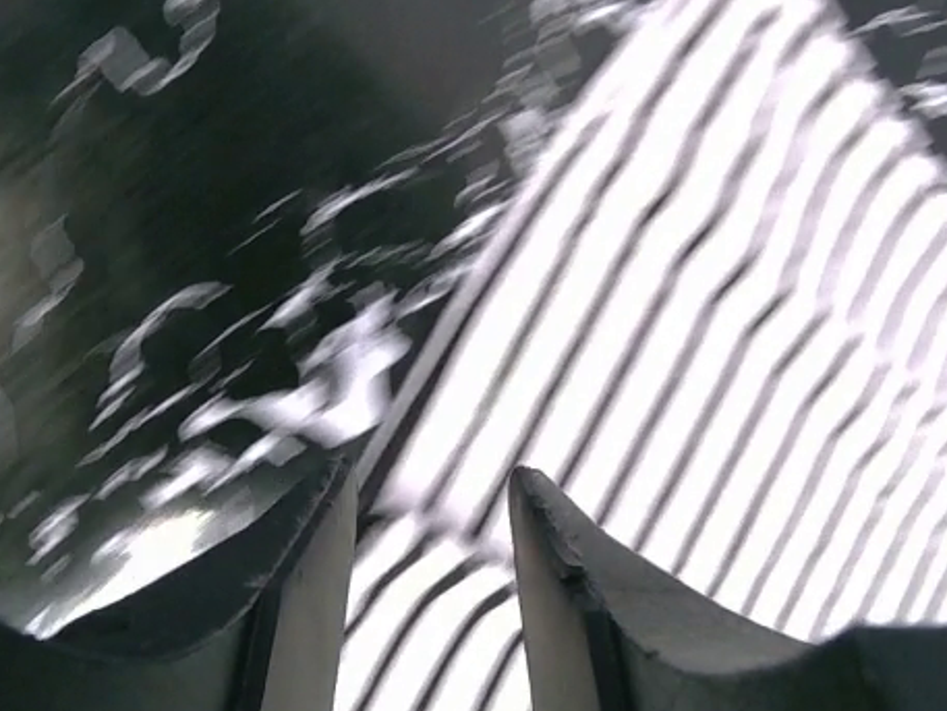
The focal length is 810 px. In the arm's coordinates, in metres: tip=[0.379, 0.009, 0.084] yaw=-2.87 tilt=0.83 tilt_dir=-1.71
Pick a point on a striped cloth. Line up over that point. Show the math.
Striped cloth: pixel (740, 316)
Where the gripper would land: (326, 426)
Gap right in the picture ≈ 0.137 m
Gap up in the picture ≈ 0.029 m
Picture right, in the arm's axes = (cos(yaw), sin(yaw)) = (cos(-2.87), sin(-2.87)) = (-0.963, -0.268)
Picture up, in the arm's axes = (-sin(yaw), cos(yaw)) = (0.268, -0.963)
Move = gap right × picture right + gap up × picture up = 0.137 × (-0.963, -0.268) + 0.029 × (0.268, -0.963) = (-0.124, -0.065) m
New position = tip + move = (0.379, 0.009) + (-0.124, -0.065) = (0.255, -0.056) m
Distance to move = √((-0.124)² + (-0.065)²) = 0.140 m
Already lined up (within 0.02 m)? 0.140 ≥ 0.02, so no
